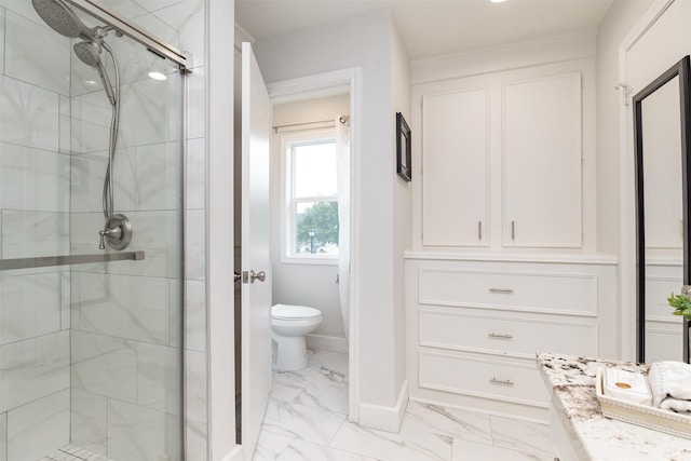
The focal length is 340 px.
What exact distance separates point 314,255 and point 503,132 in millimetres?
1947

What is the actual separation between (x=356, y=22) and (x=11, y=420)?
2485mm

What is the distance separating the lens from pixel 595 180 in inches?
87.0

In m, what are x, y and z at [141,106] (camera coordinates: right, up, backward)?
(-0.81, 0.50, -1.37)

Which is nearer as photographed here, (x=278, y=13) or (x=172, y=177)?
(x=172, y=177)

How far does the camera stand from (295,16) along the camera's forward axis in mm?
2039

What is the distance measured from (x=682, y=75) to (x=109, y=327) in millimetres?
2420

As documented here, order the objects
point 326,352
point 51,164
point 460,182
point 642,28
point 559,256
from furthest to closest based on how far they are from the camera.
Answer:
point 326,352 → point 460,182 → point 559,256 → point 642,28 → point 51,164

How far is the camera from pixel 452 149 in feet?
8.20

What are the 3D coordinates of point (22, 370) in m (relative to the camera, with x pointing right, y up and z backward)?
(-1.24, -0.54, -1.32)

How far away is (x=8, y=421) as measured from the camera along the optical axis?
4.26ft

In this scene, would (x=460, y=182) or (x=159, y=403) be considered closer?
(x=159, y=403)

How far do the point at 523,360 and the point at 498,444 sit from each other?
502mm

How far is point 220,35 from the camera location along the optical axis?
1.48 meters

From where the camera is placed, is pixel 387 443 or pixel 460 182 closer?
pixel 387 443

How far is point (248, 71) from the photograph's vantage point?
1542mm

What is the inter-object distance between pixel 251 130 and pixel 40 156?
78cm

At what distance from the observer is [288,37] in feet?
7.25

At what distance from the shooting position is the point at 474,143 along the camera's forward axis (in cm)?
245

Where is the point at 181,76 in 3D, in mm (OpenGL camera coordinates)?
(-686, 648, -1438)

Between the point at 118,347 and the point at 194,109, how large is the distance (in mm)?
1019

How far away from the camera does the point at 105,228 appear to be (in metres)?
1.31

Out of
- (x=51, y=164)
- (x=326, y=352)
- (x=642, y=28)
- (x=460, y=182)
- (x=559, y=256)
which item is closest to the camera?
(x=51, y=164)
